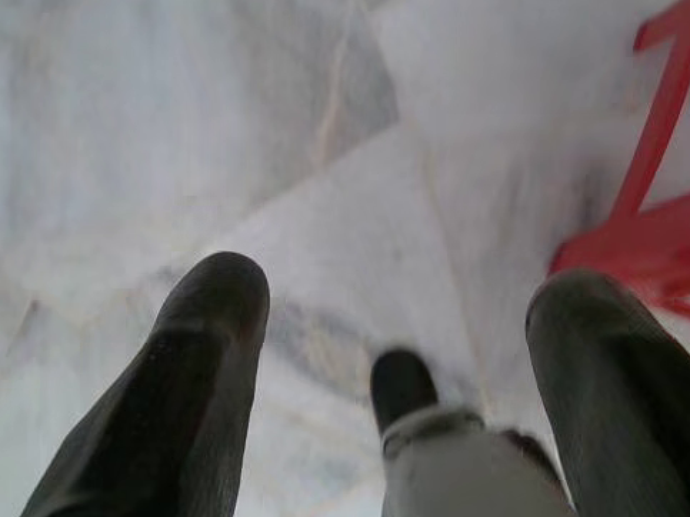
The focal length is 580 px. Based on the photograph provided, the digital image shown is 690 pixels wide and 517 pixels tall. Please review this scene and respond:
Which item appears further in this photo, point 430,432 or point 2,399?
point 2,399

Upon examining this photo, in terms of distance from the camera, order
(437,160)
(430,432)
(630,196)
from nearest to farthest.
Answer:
1. (430,432)
2. (630,196)
3. (437,160)

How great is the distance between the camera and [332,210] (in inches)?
25.70

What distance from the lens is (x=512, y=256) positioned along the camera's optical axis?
0.64m

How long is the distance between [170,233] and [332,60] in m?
0.27

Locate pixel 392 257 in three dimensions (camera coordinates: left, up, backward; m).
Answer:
(-0.053, 0.001, -0.643)

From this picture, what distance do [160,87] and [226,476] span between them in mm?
676

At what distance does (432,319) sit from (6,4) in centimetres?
63.4

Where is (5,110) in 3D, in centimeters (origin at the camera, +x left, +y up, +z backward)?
(40.6, 17.7, -69.7)

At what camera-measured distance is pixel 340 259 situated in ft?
2.12

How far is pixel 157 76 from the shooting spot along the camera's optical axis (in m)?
0.68

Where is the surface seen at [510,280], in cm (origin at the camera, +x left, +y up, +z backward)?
(-18.4, -2.4, -63.2)

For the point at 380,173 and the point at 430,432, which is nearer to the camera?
the point at 430,432

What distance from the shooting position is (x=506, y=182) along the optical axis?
64.4 centimetres

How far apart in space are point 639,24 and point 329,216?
42.1 cm

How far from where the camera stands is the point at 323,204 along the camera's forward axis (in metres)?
0.65

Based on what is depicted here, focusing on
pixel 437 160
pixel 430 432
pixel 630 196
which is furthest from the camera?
pixel 437 160

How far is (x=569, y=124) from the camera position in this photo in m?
0.65

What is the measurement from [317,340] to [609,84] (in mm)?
440

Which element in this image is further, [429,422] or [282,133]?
[282,133]

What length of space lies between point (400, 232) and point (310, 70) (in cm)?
21.5

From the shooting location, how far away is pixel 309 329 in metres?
0.64

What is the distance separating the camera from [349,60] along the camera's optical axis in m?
0.67
